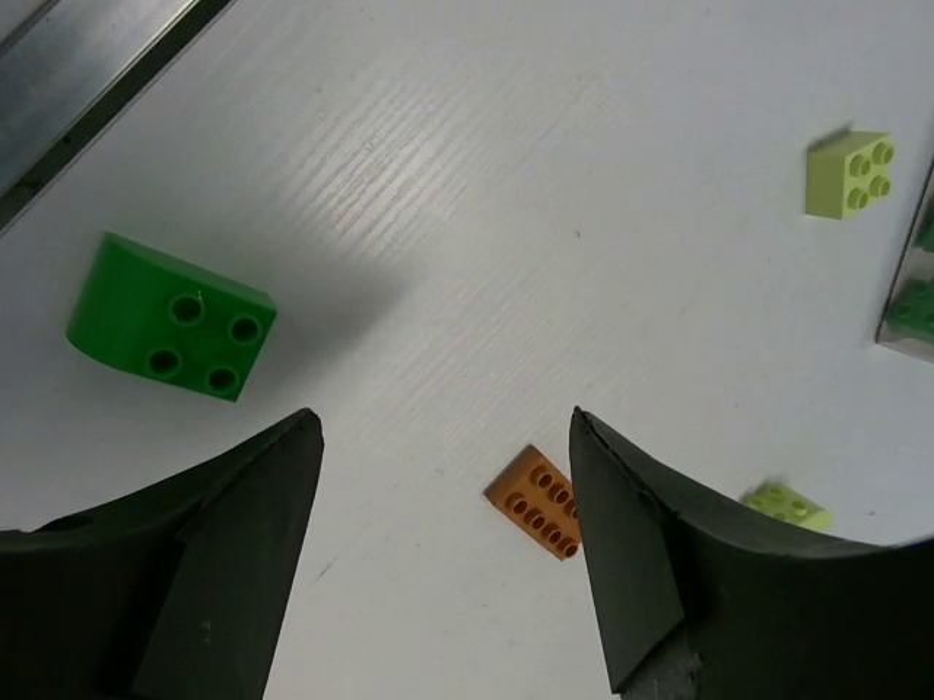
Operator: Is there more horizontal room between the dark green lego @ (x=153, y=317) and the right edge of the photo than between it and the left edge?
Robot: yes
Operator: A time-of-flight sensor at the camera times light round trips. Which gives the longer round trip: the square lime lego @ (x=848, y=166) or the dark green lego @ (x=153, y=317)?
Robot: the square lime lego
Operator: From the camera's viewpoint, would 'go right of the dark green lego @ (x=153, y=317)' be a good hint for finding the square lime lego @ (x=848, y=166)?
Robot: yes
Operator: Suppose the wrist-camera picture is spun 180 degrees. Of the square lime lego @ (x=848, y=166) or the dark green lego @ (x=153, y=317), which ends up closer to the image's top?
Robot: the dark green lego
